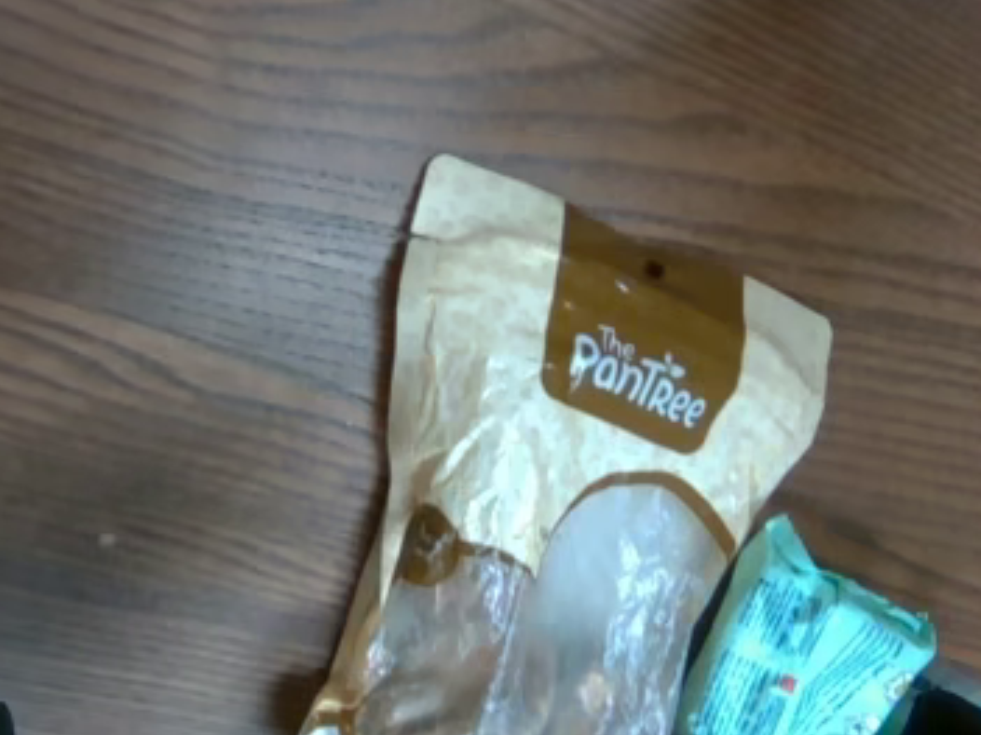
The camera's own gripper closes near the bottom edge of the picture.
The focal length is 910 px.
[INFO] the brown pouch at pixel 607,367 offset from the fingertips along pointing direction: 171 mm.
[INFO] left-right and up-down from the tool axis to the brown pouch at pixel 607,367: 49 mm right, 32 mm down.
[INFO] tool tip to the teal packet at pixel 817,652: 241 mm.
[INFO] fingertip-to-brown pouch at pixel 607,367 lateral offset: 49 mm right.
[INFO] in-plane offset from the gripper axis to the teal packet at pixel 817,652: 124 mm right, 129 mm down.
